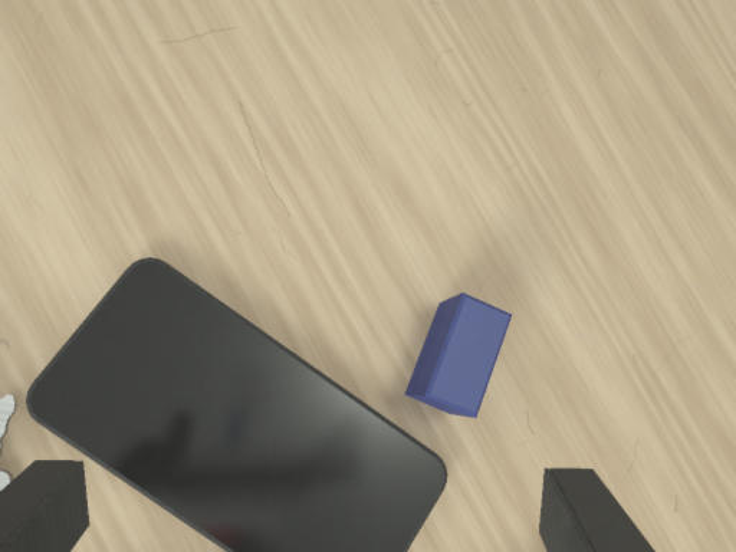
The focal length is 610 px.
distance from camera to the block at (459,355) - 22.7 centimetres.
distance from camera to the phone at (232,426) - 23.2 centimetres.
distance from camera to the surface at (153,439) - 22.6 centimetres.
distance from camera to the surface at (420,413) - 25.4 centimetres.
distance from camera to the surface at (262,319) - 24.9 centimetres.
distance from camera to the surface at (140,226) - 24.6 centimetres.
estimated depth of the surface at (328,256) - 25.8 centimetres.
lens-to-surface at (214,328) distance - 23.7 centimetres.
